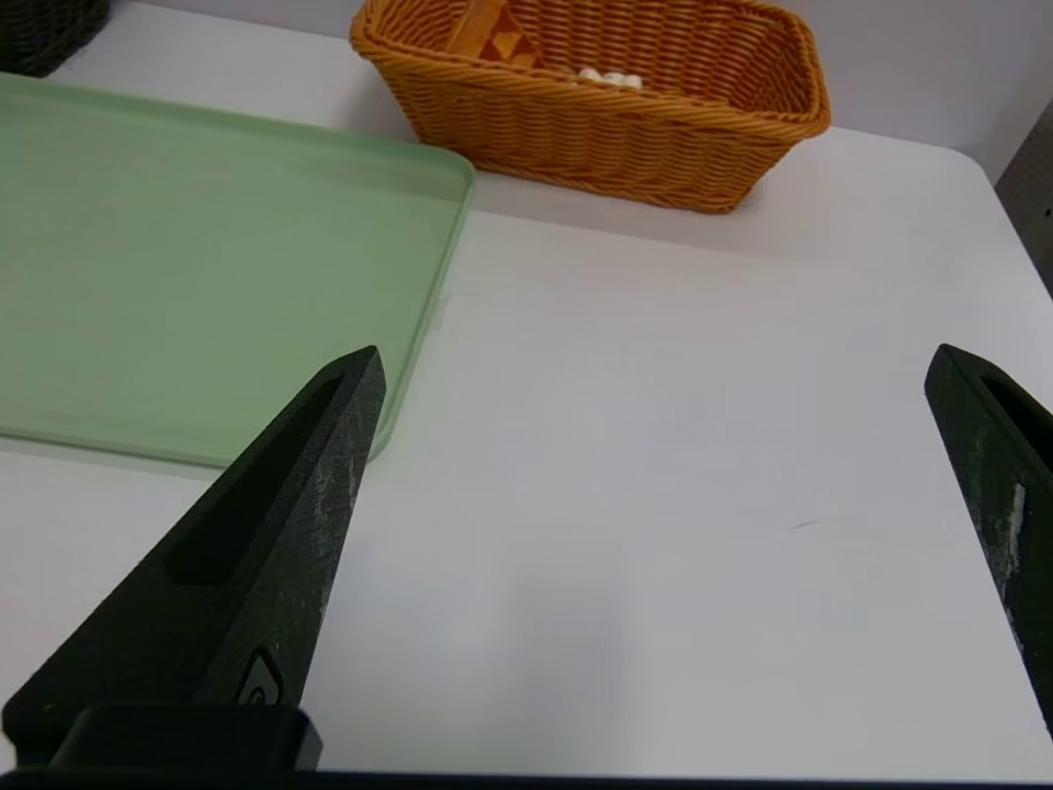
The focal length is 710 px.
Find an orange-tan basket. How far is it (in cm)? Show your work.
Location: (609, 142)
Edges: (400, 106), (829, 106)
Size in pixels = 829 - 400 = 429 px
Actual size: about 26.6 cm
Distance from the camera = focal length * actual size / size in pixels = 710 * 26.6 / 429 = 44.0 cm
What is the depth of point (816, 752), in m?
0.27
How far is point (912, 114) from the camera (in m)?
0.58
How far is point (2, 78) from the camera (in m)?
0.46
